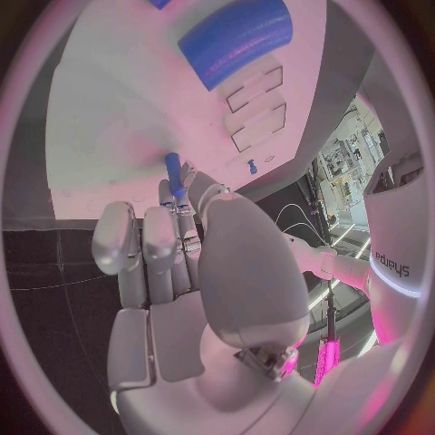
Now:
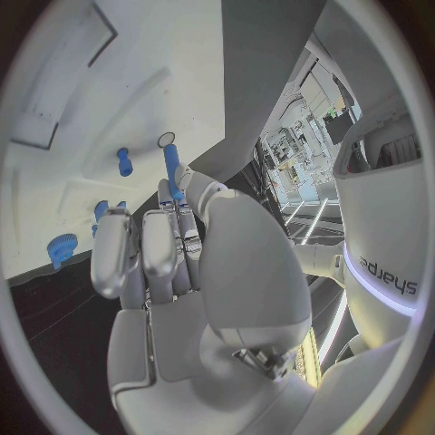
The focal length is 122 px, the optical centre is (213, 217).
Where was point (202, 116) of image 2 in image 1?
[287, 147]
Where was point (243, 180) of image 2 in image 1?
[297, 190]
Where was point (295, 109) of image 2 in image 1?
[350, 121]
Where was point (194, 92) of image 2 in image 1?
[289, 137]
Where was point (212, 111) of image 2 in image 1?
[293, 144]
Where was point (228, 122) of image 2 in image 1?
[299, 149]
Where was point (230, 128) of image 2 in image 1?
[299, 152]
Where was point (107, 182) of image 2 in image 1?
[231, 173]
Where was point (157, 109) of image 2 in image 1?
[272, 144]
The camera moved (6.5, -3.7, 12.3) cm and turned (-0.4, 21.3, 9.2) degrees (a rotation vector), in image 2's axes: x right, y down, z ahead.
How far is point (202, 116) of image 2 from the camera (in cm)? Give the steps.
In image 1: (287, 147)
Lens distortion: too large to triangulate
Depth by eye ≈ 13.7 cm
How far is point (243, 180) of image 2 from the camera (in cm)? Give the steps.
In image 1: (297, 190)
Lens distortion: too large to triangulate
Depth by eye ≈ 68.5 cm
